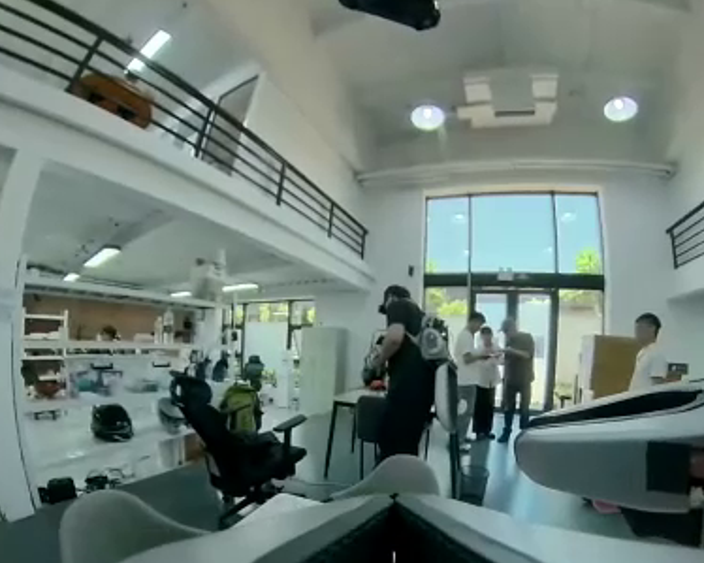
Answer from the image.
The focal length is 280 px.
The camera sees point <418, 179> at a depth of 5953 mm.
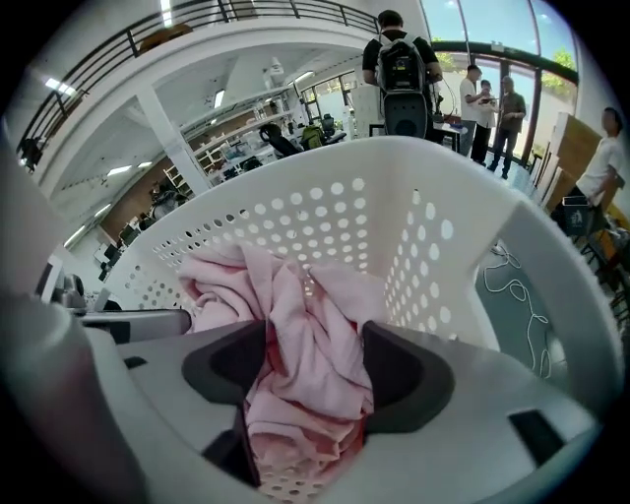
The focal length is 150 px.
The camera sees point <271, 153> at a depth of 2520 mm.
